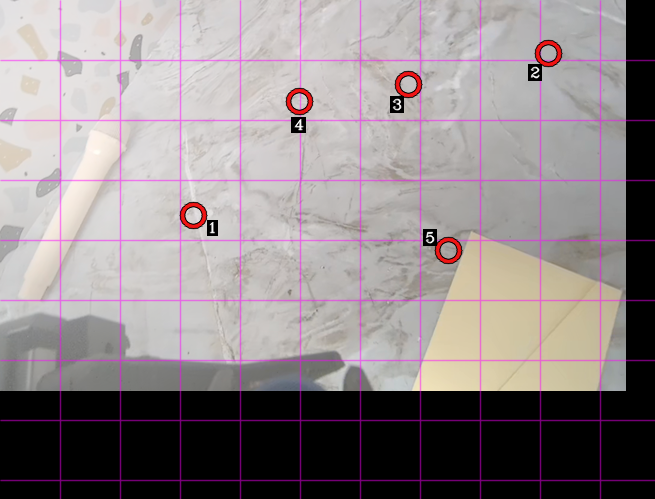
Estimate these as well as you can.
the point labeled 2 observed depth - 0.42 m
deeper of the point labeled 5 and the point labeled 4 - the point labeled 4
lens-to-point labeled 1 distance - 0.47 m
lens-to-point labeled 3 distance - 0.45 m
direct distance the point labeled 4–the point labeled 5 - 0.24 m
